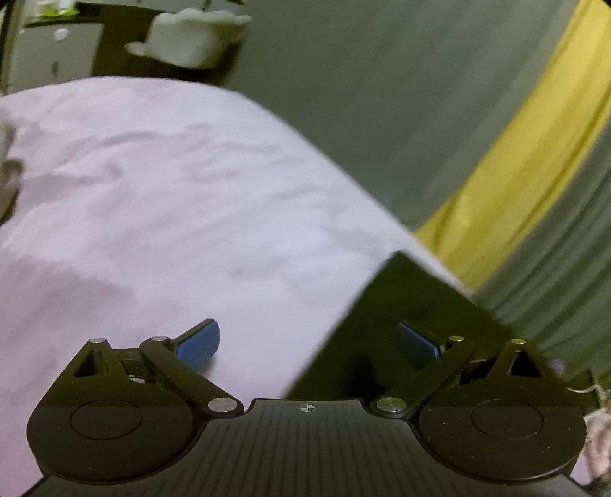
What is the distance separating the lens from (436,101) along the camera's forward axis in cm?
87.1

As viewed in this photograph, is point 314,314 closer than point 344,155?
Yes

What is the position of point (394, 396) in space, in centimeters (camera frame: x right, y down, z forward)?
(2.2, 3.6, 6.6)

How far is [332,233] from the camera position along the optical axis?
358 millimetres

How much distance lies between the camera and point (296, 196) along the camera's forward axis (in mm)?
372

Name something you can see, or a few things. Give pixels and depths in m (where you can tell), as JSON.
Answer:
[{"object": "yellow band", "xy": [527, 160]}, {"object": "pale lilac bedsheet", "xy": [152, 198], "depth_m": 0.226}]

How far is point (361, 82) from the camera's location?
99.3cm

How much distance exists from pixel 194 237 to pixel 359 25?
1.208 m

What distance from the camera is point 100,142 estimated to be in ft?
0.744

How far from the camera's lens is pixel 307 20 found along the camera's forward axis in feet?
3.242

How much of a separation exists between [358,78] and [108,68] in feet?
3.870

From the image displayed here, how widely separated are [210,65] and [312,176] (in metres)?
1.184

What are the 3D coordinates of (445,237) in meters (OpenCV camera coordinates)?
(0.501, -0.078, 0.973)

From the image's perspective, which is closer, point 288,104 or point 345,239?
point 345,239

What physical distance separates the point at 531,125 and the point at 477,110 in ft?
0.722

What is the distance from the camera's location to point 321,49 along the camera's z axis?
1.017m

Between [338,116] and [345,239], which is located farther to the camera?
[338,116]

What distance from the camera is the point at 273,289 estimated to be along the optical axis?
0.246 m
